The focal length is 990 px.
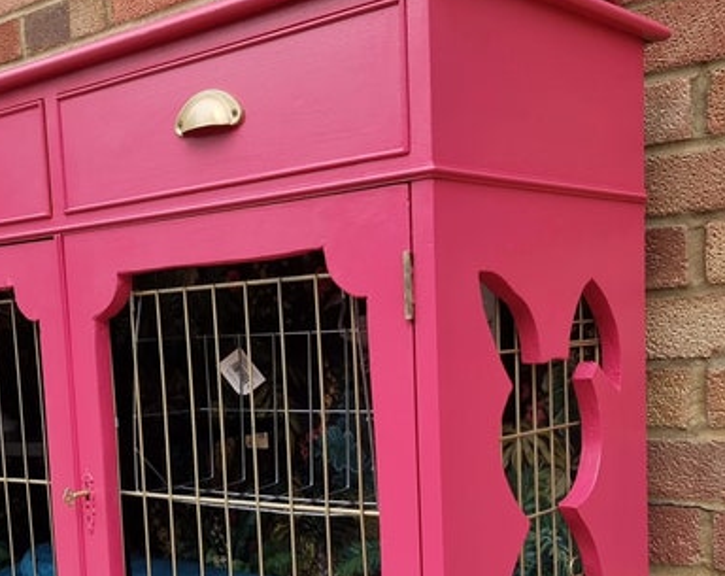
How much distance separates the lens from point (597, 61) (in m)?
1.24

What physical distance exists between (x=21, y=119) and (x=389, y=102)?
0.58 m

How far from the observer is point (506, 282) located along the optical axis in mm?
1100

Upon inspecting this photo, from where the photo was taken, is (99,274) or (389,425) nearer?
(389,425)

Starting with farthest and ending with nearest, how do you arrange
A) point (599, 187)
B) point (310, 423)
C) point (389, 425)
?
point (310, 423)
point (599, 187)
point (389, 425)

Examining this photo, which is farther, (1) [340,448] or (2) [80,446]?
(1) [340,448]

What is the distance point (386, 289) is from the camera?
3.36ft

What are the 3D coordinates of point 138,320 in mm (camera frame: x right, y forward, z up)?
(-331, 1446, -47)

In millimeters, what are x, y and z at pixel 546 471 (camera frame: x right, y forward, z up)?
(260, 1443, -261)

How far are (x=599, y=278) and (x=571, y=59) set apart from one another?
0.86 feet

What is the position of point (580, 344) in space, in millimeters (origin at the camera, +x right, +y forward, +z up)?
(273, 1292, -72)

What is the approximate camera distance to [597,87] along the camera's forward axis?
1.24 metres

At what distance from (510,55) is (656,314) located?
0.51 m

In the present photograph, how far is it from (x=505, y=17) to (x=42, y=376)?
30.1 inches

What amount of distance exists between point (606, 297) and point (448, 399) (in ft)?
1.14

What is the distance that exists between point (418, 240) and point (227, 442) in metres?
0.71

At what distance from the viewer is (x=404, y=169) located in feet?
3.28

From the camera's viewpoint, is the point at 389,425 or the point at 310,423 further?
the point at 310,423

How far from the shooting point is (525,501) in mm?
1406

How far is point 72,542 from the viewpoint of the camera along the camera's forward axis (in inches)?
51.1

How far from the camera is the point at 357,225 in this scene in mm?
1039

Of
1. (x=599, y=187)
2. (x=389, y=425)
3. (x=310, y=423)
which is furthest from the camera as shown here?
(x=310, y=423)

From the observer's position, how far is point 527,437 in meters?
1.32
